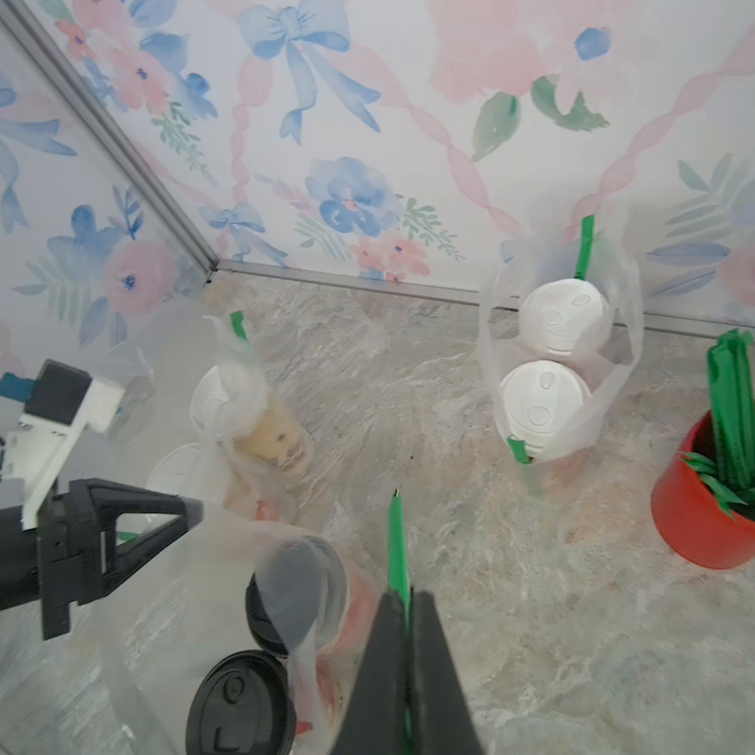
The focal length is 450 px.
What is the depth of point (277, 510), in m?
0.577
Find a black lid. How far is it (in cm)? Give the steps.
Position in the image: (241, 723)
Endpoints: (191, 706), (292, 706)
Apparent span = 292 - 191 = 101 px
Physical span ≈ 7.8 cm
Distance = focal length · physical span / apparent span = 450 · 7.8 / 101 = 34.8 cm
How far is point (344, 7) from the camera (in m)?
0.474
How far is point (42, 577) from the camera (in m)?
0.257
